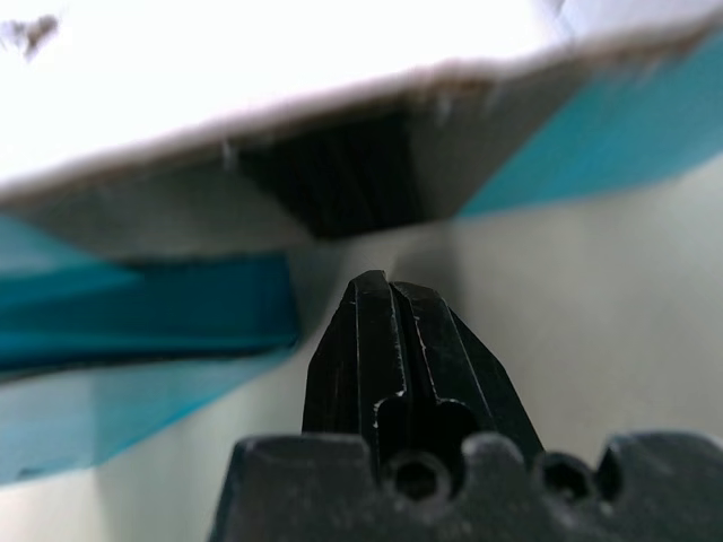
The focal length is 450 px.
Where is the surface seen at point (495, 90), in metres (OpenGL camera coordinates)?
(0.025, 0.032, -0.080)

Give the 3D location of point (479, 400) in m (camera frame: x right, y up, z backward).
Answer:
(0.017, -0.018, -0.061)

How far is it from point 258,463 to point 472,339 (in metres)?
0.04

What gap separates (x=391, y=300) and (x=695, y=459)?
44 millimetres

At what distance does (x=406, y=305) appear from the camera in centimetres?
7.7

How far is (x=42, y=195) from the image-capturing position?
3.33 inches

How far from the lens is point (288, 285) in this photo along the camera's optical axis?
10.3 cm

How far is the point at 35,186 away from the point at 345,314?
0.213ft

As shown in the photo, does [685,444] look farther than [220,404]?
No

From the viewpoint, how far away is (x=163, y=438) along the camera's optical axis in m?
0.12

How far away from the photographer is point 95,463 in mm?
128

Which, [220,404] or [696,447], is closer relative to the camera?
[696,447]

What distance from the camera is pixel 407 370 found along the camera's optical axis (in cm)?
6.5

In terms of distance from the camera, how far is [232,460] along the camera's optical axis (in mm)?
48

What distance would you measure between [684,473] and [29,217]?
11.1 cm

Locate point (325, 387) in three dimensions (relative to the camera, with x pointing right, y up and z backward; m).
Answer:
(-0.004, -0.017, -0.064)

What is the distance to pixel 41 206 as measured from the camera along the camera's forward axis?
0.281 ft

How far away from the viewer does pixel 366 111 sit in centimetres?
7.6
